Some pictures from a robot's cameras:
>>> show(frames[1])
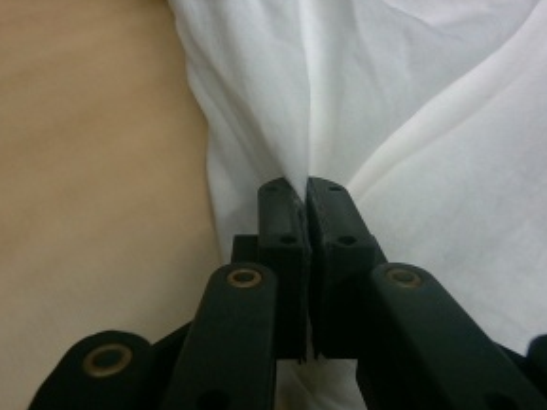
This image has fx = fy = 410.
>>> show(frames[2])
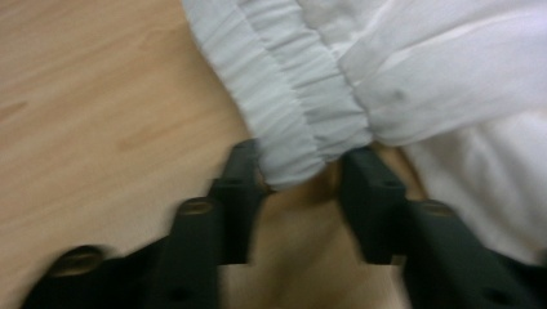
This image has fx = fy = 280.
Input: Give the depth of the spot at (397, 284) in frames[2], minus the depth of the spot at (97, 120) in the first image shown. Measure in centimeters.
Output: -3.7 centimetres
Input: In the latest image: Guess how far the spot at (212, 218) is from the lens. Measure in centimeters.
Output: 6.6 centimetres
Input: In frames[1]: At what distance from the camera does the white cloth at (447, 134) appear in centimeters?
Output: 15.4 centimetres
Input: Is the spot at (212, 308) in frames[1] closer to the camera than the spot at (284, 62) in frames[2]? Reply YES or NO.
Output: YES
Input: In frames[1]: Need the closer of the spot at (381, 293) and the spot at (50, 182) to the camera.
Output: the spot at (381, 293)
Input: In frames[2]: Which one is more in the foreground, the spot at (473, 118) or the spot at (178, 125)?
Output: the spot at (473, 118)
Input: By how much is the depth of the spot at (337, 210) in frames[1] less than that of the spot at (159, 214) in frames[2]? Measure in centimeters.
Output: 2.4 centimetres
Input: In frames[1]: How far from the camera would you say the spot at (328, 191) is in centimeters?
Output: 9.9 centimetres
